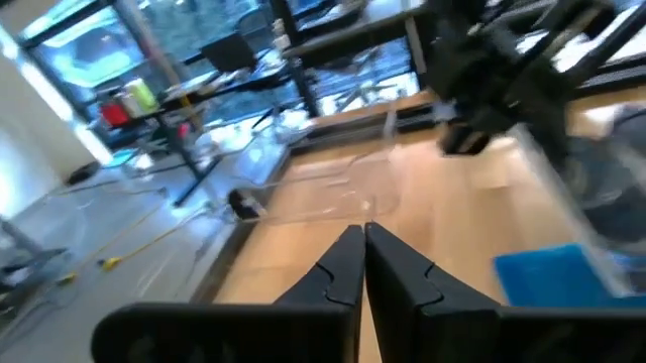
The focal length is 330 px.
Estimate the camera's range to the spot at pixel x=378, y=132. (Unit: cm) 62.6 cm
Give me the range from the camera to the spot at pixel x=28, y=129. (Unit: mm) 3471 mm
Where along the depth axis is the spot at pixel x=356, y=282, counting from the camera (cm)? 6.8 cm
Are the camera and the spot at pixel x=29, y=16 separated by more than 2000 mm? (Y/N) Y
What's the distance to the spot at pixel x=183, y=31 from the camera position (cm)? 303.0 cm
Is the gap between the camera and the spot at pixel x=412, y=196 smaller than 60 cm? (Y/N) Y
